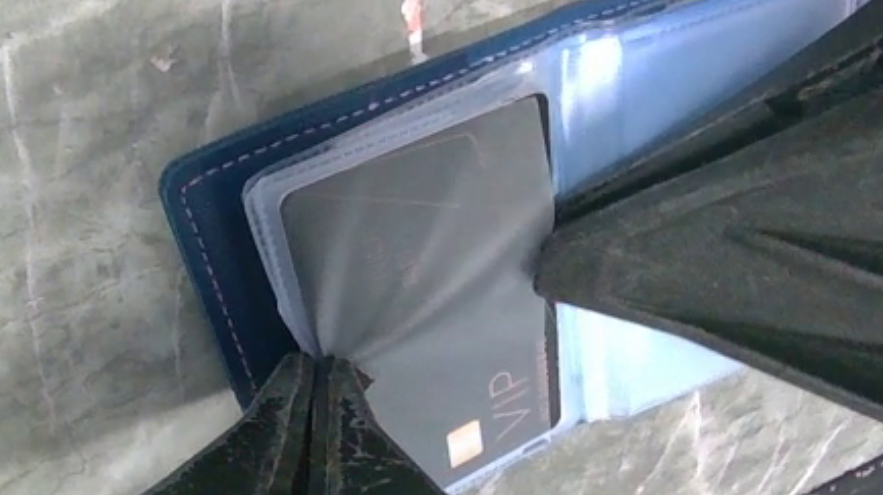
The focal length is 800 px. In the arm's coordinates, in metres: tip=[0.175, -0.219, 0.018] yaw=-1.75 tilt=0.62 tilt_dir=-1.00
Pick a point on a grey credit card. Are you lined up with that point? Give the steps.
Grey credit card: at (443, 259)
Going straight down, the gripper lands at: (332, 348)
Error right in the picture ≈ 0.016 m
Error up in the picture ≈ 0.021 m
Picture right, in the arm's axes = (cos(yaw), sin(yaw)) = (cos(-1.75), sin(-1.75)) = (-0.178, -0.984)
Picture up, in the arm's axes = (-sin(yaw), cos(yaw)) = (0.984, -0.178)
Move = error right * picture right + error up * picture up = 0.016 * (-0.178, -0.984) + 0.021 * (0.984, -0.178) = (0.018, -0.019) m
New position = tip + move = (0.175, -0.219) + (0.018, -0.019) = (0.193, -0.238) m
Length of the move = sqrt(0.018^2 + (-0.019)^2) = 0.026 m
Lined up (within 0.02 m)? 0.026 >= 0.02, so no
